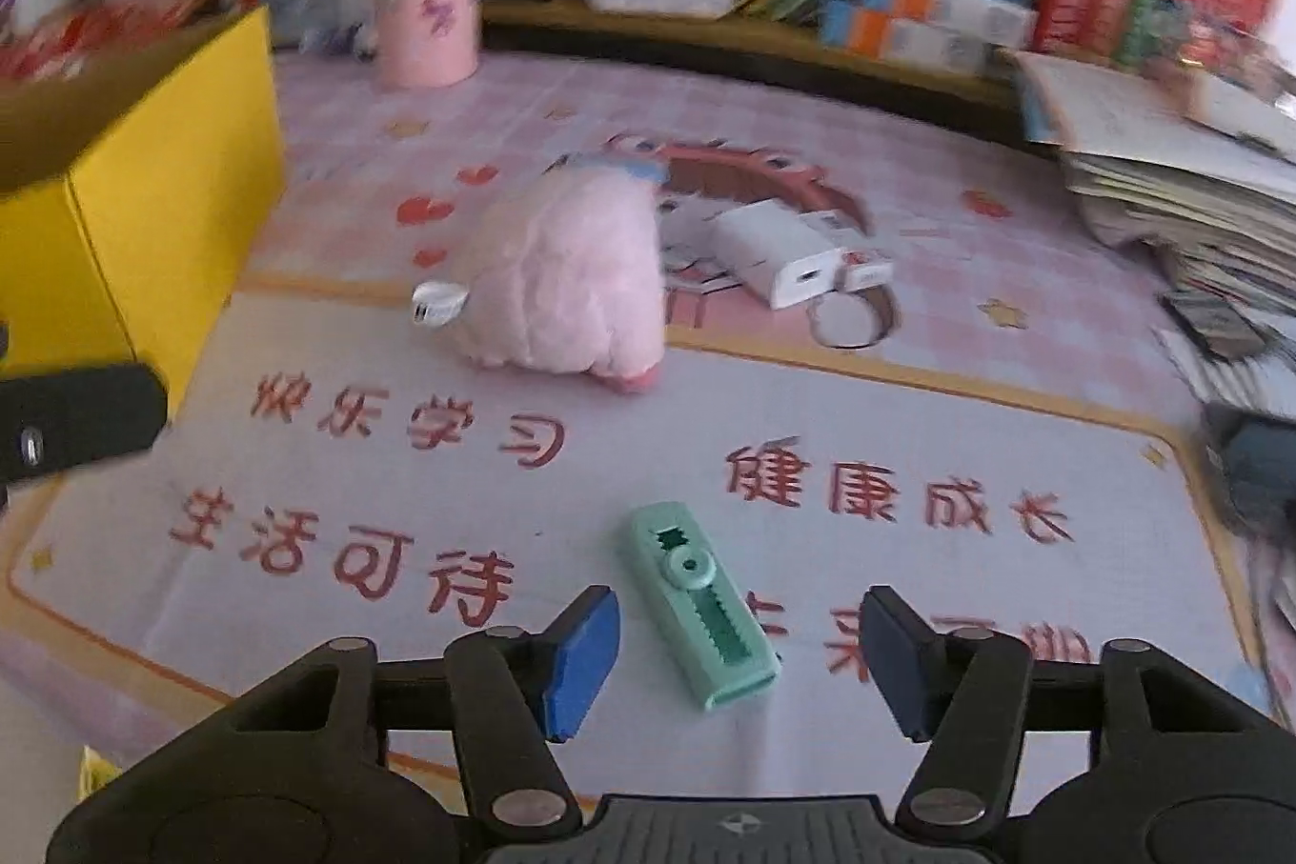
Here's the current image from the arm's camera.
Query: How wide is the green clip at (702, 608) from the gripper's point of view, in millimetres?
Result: My estimate is 25 mm.
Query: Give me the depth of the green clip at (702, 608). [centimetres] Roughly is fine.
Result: 20 cm, roughly.
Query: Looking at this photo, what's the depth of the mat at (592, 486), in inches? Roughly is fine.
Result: Around 10 in.
